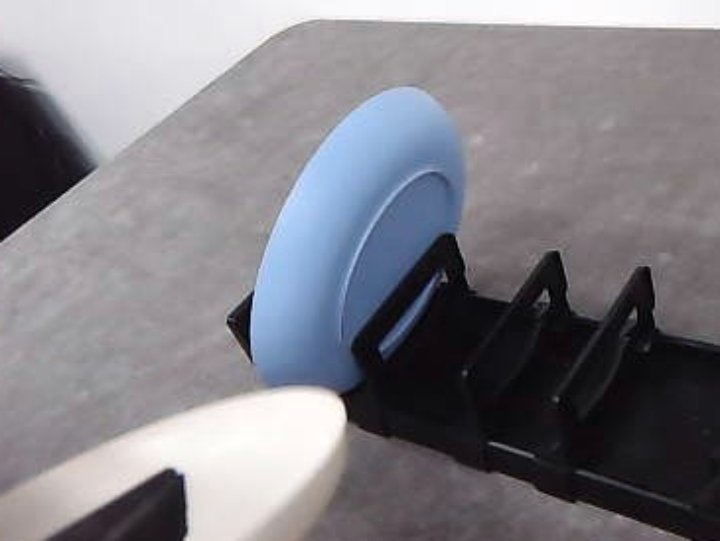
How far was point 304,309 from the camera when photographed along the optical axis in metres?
0.469

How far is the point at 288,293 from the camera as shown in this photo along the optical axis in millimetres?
462

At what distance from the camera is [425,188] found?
51.2 centimetres

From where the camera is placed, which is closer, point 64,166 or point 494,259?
point 494,259

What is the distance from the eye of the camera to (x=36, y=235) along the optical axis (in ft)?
3.071

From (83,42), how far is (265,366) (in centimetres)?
122.9

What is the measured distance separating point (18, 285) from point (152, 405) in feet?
0.911

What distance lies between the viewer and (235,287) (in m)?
0.741

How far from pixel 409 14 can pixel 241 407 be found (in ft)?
2.318

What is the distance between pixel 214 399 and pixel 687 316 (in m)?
0.328

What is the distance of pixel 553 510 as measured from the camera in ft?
1.531

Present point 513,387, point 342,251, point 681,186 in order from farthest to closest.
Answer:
point 681,186 → point 513,387 → point 342,251

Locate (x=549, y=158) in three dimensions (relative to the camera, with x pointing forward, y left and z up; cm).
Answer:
(71.8, -15.4, 9.2)

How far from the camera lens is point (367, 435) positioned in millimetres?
560

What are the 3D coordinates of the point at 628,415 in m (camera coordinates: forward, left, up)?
(0.488, -0.150, -0.082)

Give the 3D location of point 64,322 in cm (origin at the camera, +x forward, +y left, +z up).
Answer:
(79.3, 24.8, -4.5)

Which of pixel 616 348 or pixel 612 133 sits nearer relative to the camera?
pixel 616 348

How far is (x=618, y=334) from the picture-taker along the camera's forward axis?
18.97 inches

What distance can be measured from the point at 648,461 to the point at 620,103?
0.378 m

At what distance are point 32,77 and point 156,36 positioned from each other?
50.9cm

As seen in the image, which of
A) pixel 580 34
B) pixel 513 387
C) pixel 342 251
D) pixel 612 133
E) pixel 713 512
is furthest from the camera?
pixel 580 34

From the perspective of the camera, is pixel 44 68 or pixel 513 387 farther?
pixel 44 68

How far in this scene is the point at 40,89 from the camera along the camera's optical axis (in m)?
1.819
